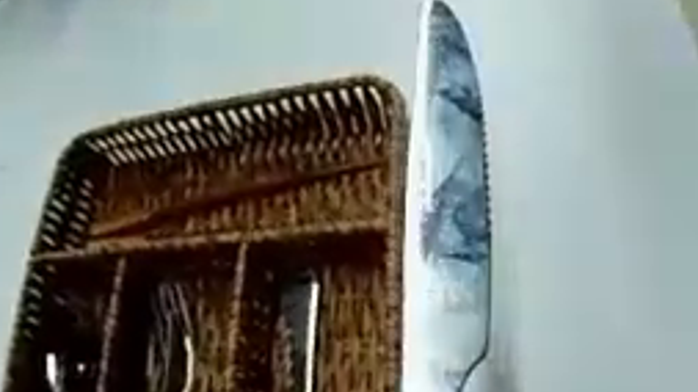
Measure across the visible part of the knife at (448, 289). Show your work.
True size ≈ 1.9 cm
Edge pixels: (405, 289), (490, 290)
Size in pixels = √((490 − 405)² + (290 − 289)²) = 85 px
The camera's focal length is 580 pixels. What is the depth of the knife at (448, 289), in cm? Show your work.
Distance = focal length × true size ÷ size in pixels = 580 × 1.9 ÷ 85 = 13.0 cm
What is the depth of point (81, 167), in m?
0.368
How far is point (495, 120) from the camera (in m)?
0.364
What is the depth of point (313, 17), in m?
0.435
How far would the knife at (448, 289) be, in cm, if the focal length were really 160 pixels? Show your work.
Distance = focal length × true size ÷ size in pixels = 160 × 1.9 ÷ 85 = 3.6 cm
